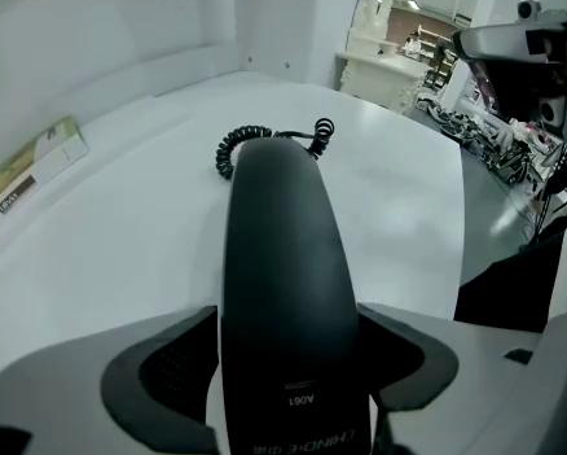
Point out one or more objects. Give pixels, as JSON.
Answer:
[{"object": "black telephone", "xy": [280, 246]}]

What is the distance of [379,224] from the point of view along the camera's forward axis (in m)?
0.161

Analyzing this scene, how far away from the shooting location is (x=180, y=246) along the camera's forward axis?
0.455ft

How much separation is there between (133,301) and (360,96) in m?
1.224

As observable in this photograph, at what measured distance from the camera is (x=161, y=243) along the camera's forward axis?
0.139 m

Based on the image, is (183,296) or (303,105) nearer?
(183,296)

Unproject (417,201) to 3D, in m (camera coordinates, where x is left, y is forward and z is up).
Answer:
(-0.141, 0.181, 0.025)

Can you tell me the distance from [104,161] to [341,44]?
1.170m

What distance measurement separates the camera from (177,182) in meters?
0.178

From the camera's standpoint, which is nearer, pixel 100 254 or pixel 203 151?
pixel 100 254

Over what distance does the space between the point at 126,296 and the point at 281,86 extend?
0.451 meters

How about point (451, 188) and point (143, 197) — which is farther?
point (451, 188)

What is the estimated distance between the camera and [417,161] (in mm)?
227

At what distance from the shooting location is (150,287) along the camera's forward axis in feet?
0.390

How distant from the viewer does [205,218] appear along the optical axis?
0.155 meters

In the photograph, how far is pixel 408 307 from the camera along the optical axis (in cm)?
12.1

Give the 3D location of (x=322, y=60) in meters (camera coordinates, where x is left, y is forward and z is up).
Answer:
(-0.194, 0.739, 0.796)

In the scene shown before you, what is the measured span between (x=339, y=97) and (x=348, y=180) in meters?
0.267
